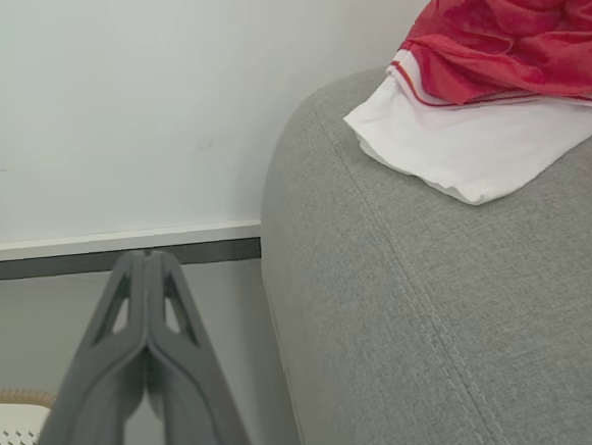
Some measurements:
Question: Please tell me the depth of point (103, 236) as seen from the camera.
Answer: about 70.2 centimetres

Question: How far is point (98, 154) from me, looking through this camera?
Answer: about 62.6 centimetres

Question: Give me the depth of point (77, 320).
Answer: about 65.6 centimetres

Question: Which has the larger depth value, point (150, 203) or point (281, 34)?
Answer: point (150, 203)

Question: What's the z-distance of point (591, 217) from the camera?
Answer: about 29.4 centimetres

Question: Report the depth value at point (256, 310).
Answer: about 70.2 centimetres

